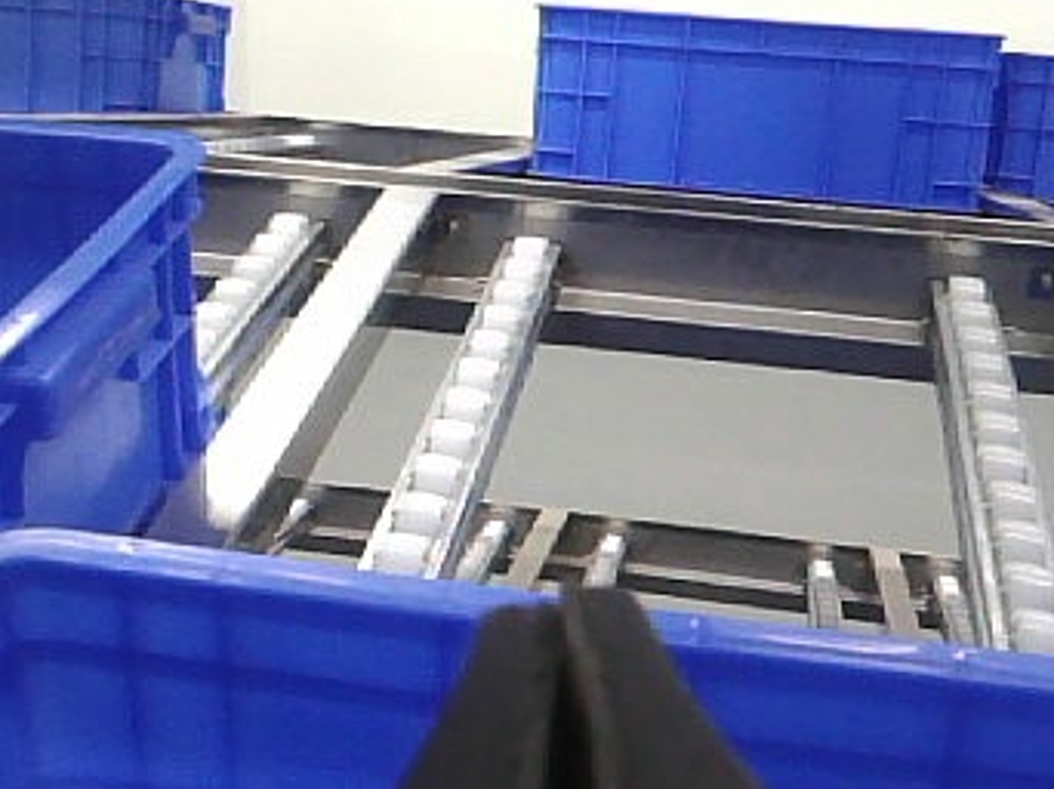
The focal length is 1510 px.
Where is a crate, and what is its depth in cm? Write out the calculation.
Position in the image: (845, 115)
Edge pixels: (536, 91), (988, 124)
Size in the image = √((988 - 536)² + (124 - 91)²) = 453 px
Actual size ≈ 42.2 cm
Depth = focal length × actual size / size in the image = 1510 × 42.2 / 453 = 140.7 cm
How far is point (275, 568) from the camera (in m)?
0.430
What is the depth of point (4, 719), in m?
0.443
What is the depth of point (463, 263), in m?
1.109
